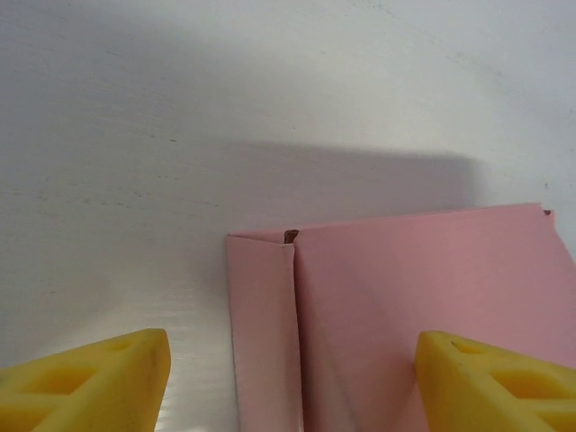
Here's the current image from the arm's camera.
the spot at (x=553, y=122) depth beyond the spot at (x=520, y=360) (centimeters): 20
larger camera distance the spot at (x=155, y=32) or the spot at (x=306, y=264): spot at (x=155, y=32)
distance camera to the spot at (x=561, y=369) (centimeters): 7
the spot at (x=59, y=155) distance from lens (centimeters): 10
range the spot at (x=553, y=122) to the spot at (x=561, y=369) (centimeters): 27
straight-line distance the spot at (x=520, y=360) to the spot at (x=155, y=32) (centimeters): 13
